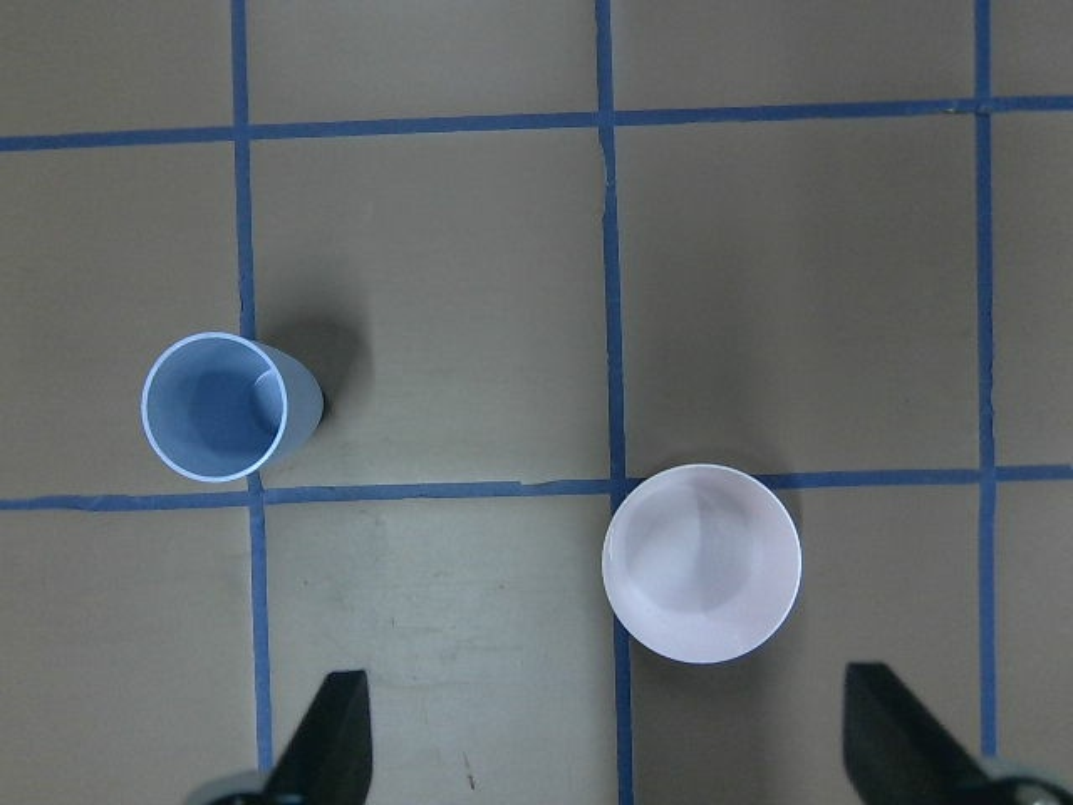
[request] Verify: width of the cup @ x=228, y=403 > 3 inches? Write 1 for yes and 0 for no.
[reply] 1
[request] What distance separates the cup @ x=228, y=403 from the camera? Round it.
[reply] 50 centimetres.
